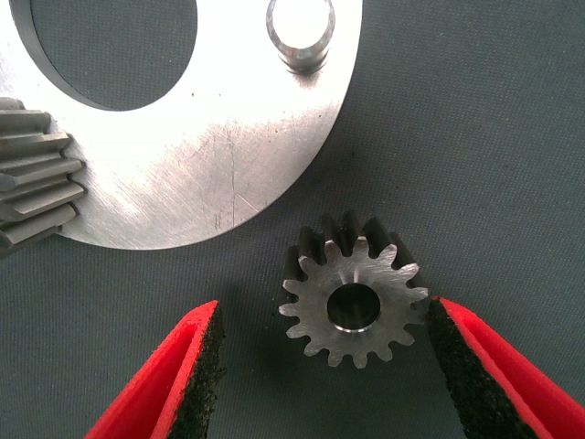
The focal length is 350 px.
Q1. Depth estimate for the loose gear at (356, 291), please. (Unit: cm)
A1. Somewhere near 9.7 centimetres.

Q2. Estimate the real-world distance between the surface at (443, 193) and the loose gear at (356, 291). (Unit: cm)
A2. Around 4.7 centimetres.

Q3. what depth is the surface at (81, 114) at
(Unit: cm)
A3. 10.5 centimetres.

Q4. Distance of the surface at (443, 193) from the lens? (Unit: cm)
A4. Around 11.5 centimetres.

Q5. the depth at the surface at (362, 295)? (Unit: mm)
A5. Approximately 97 millimetres.

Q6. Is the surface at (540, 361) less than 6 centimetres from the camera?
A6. no

